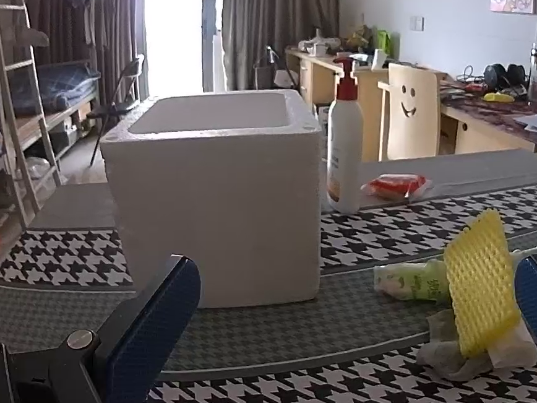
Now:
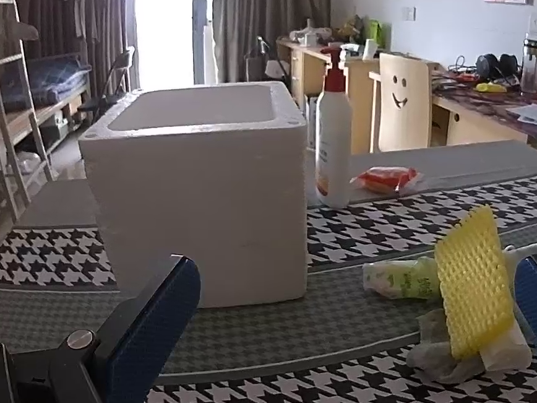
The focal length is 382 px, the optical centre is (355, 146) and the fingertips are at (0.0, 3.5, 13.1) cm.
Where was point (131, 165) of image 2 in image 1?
[151, 167]
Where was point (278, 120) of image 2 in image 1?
[293, 125]
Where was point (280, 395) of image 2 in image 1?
[293, 391]
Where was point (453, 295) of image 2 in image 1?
[462, 295]
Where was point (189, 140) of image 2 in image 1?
[207, 144]
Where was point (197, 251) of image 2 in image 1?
[210, 253]
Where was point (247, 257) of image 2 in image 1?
[261, 258]
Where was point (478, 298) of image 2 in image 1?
[486, 297]
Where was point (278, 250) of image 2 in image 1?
[289, 253]
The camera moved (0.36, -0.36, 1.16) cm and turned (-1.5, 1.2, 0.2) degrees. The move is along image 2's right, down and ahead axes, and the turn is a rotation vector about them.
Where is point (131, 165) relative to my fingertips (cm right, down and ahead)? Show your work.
In image 1: (151, 167)
Lens distortion: too large to triangulate
Estimated depth ~ 22.4 cm
Right of the camera ~ -15.0 cm
Down from the camera ~ 1.3 cm
Offset = (right, down, depth) - fingertips = (-15.0, 1.3, 22.4) - (0.0, 3.5, 13.1) = (-15.0, -2.2, 9.3) cm
If I closed now, would that point be between the fingertips? no
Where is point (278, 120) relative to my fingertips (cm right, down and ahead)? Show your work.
In image 1: (293, 125)
Lens distortion: small
Without the rotation = (293, 125) rotated by (1.5, -1.2, -0.2) degrees = (285, 115)
Shift in x = 285 - 278 = 7 px, too small to triangulate
Estimated depth ~ 26.7 cm
Right of the camera = (x - centre x) * depth / focal length = (278 - 355) * 26.7 / 382 = -5.4 cm
Down from the camera = (y - centre y) * depth / focal length = (120 - 146) * 26.7 / 382 = -1.8 cm
Offset = (right, down, depth) - fingertips = (-5.4, -1.8, 26.7) - (0.0, 3.5, 13.1) = (-5.4, -5.3, 13.6) cm
If I closed now, would that point be between the fingertips? no
